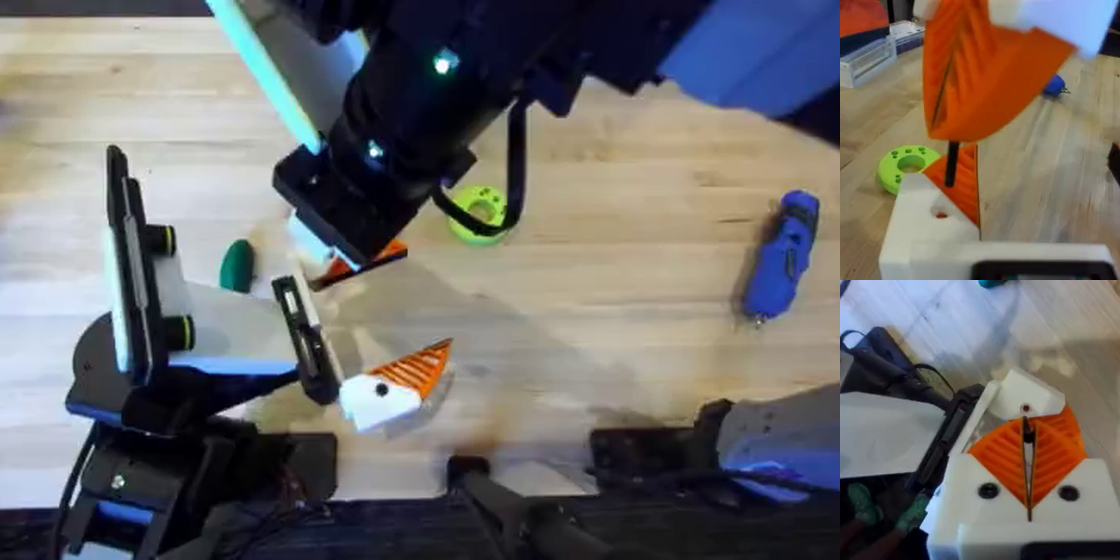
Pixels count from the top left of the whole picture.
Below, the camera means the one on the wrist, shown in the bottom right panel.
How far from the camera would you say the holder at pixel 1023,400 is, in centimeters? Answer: About 22.6 cm.
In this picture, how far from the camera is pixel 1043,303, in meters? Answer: Roughly 0.370 m from the viewpoint.
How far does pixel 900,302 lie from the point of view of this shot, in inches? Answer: Maybe 17.1 in.
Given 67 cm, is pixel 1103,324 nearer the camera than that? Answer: yep
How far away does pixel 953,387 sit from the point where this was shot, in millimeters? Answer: About 439 mm.
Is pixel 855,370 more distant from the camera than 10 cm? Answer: yep
